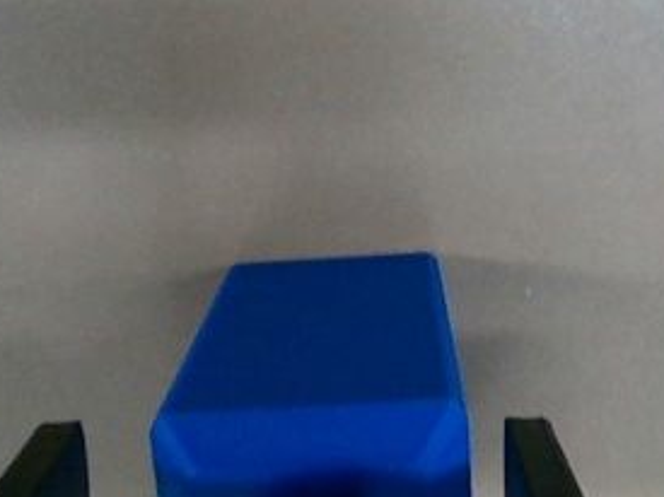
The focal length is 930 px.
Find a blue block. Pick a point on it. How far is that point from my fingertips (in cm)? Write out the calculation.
Where the fingertips would meet: at (302, 432), depth ≈ 15.5 cm
Blue block: at (310, 435), depth ≈ 13.4 cm
Forward = object depth − fingertip depth = 13.4 − 15.5 = -2.1 cm
Right of the fingertips ≈ 0.2 cm
Down from the fingertips ≈ -0.7 cm
Total distance = √(forward² + right² + down²) = √((-2.1)² + 0.2² + (-0.7)²) = 2.2 cm
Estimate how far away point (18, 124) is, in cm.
19.7
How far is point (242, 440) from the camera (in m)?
0.13
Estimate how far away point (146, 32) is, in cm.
19.2
